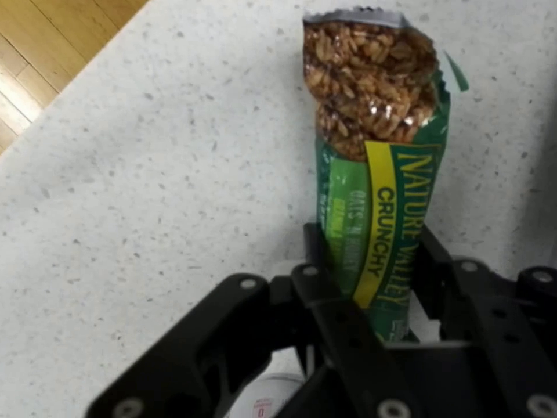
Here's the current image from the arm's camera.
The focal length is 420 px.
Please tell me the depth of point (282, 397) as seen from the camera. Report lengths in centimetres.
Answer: 20.1 centimetres
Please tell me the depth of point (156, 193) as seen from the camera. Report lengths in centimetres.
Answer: 18.1 centimetres
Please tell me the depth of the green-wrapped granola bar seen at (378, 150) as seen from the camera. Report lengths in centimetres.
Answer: 12.6 centimetres
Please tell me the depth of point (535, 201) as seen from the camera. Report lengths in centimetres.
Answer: 16.5 centimetres
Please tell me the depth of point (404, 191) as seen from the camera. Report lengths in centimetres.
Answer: 13.1 centimetres
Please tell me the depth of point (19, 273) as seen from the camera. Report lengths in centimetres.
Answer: 20.7 centimetres
